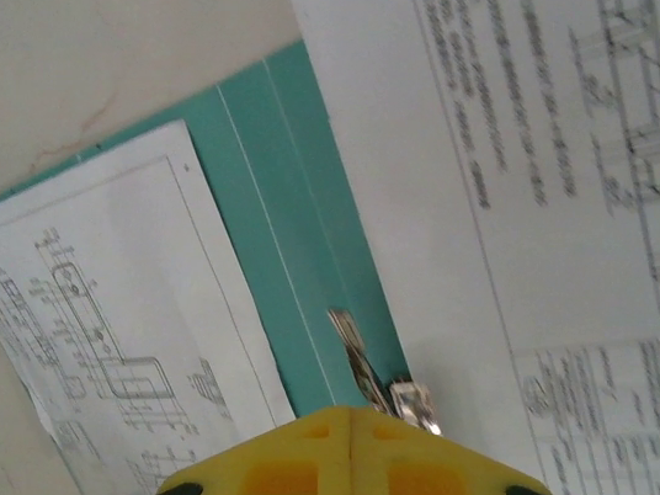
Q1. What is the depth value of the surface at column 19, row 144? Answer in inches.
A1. About 8.3 in.

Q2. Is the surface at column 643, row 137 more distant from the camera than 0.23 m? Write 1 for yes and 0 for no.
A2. 0

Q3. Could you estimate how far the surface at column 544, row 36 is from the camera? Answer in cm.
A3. About 10.2 cm.

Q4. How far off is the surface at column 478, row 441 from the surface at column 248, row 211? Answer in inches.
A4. About 4.0 in.

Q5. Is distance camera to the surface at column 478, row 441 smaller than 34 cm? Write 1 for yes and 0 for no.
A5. 1

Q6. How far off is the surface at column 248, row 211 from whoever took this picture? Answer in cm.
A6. About 16.0 cm.

